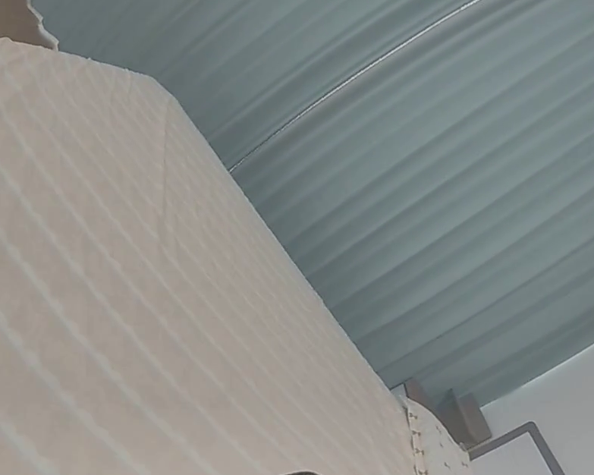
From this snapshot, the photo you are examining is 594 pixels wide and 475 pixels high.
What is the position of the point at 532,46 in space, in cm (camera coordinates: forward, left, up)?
(146.6, -98.6, 85.0)

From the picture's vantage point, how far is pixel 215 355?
2.131 feet

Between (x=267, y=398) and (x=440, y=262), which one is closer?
(x=267, y=398)

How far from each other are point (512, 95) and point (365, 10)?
70.7 centimetres

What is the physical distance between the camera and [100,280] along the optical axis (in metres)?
0.527

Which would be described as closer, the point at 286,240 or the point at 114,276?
the point at 114,276

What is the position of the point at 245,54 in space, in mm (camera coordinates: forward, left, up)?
(1650, 223, 794)

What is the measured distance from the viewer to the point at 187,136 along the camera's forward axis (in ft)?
4.150

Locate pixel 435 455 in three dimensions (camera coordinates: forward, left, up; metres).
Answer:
(1.191, -0.487, -0.754)

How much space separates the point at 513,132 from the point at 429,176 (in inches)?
16.63

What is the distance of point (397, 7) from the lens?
152.4cm

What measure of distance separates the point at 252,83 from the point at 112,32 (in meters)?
0.754

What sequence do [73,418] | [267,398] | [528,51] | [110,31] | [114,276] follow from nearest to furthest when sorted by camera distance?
[73,418] < [114,276] < [267,398] < [528,51] < [110,31]

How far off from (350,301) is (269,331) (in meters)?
0.945

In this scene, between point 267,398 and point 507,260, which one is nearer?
point 267,398

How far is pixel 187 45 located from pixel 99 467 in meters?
1.755

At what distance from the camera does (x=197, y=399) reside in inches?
21.29

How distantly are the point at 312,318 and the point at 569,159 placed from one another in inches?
52.80

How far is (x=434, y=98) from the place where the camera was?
5.160ft

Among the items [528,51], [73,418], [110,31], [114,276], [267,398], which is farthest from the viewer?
[110,31]

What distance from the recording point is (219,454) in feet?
1.629

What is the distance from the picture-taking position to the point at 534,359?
1.719 m

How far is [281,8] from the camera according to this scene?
159.5cm
